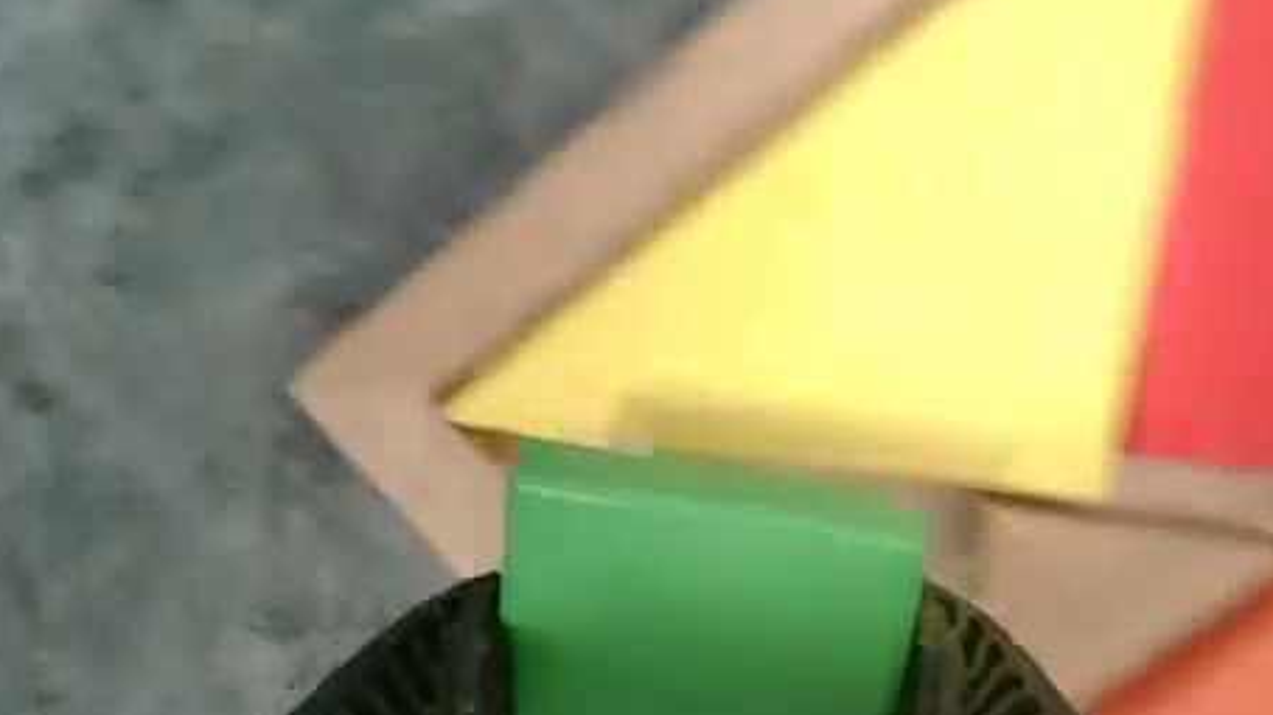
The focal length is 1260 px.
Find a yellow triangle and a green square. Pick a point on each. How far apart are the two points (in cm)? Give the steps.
Yellow triangle: at (907, 293), depth ≈ 13.0 cm
Green square: at (708, 615), depth ≈ 11.2 cm
Offset in the image plane ≈ 3.7 cm
Depth offset = 13.0 − 11.2 = 1.8 cm
Distance = √(offset in the image plane² + depth offset²) = √(3.7² + 1.8²) = 4.1 cm
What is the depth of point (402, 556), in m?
0.144
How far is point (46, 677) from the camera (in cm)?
14.5
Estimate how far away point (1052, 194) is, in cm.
12.8
